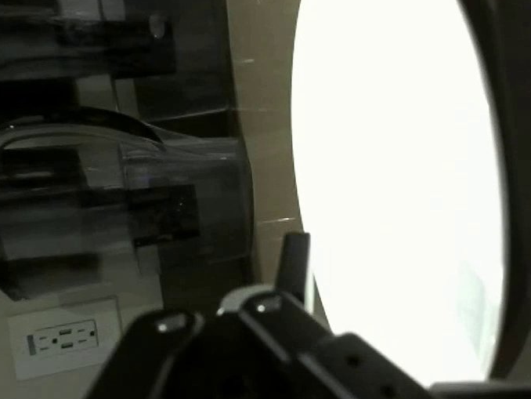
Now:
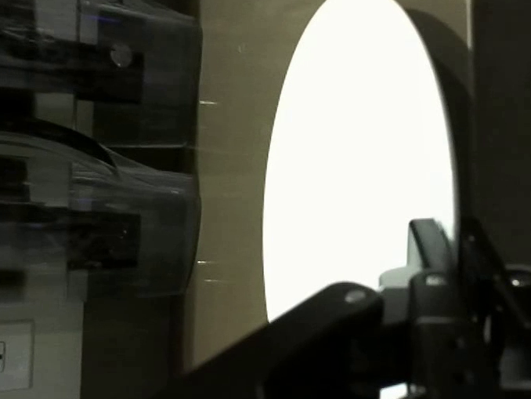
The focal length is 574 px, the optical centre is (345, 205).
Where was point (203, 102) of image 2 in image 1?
[236, 61]
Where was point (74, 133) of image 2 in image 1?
[116, 115]
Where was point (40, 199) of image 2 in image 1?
[97, 184]
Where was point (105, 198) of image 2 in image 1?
[159, 174]
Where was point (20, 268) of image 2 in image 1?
[91, 252]
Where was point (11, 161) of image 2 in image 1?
[63, 151]
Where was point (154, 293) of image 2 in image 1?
[221, 259]
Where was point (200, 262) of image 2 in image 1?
[258, 223]
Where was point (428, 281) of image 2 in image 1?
on the gripper
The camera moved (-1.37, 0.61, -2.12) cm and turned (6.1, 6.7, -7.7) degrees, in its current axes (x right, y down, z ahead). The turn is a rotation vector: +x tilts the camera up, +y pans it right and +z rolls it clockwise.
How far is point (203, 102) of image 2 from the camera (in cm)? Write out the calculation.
In image 1: (236, 61)
Lens distortion: small
With the camera's turn undone = (236, 61) rotated by (-6.1, -6.7, 7.7) degrees = (185, 104)
Parallax in x = 185 - 203 = -18 px
Pixels from centre = 185 - 345 = -160 px
Depth = (focal length * move right - pixels from centre * move ahead) / parallax = (574 * (-1.37) - (-160) * (-2.12)) / (-18) = (-786.38 - 339.2) / (-18) = -1125.58 / (-18) = 62.5 cm
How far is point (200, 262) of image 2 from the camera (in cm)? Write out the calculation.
In image 1: (258, 223)
Lens distortion: small
With the camera's turn undone = (258, 223) rotated by (-6.1, -6.7, 7.7) degrees = (181, 269)
Parallax in x = 181 - 200 = -19 px
Pixels from centre = 181 - 345 = -164 px
Depth = (focal length * move right - pixels from centre * move ahead) / parallax = (574 * (-1.37) - (-164) * (-2.12)) / (-19) = (-786.38 - 347.68) / (-19) = -1134.06 / (-19) = 59.7 cm
